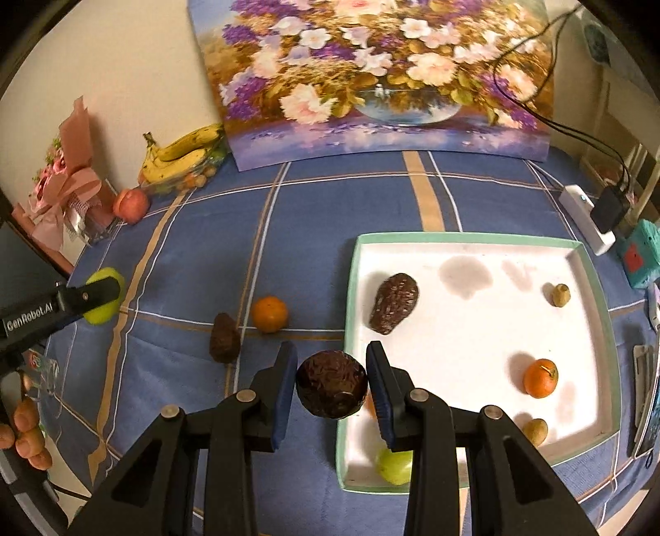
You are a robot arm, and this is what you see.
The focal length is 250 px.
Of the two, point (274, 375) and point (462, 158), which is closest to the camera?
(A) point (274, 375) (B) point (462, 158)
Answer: A
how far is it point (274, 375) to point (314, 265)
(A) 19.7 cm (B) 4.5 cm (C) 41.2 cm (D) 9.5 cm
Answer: A
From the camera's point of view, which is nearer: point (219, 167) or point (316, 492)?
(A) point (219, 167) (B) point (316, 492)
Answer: B
